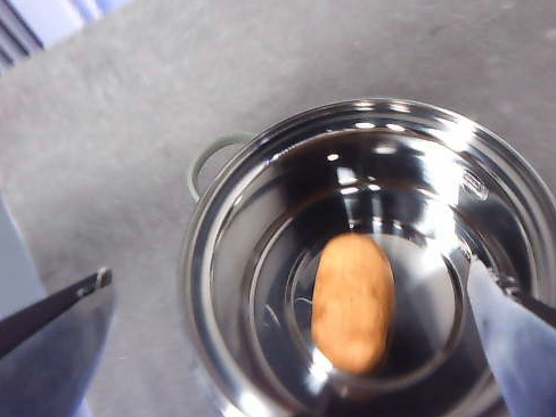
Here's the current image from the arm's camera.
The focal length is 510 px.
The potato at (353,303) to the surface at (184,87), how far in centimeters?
38.0 centimeters
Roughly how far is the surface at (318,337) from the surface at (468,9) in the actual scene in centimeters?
43.5 centimeters
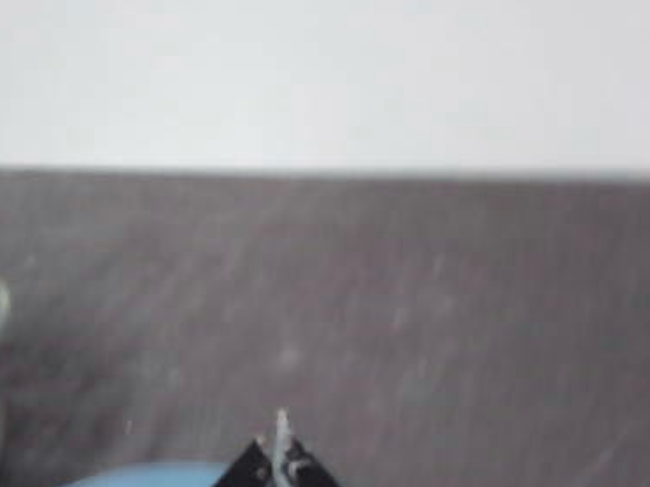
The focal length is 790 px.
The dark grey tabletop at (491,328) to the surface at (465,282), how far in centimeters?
6.6 centimeters
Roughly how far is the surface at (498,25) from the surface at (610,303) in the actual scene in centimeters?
29.3 centimeters
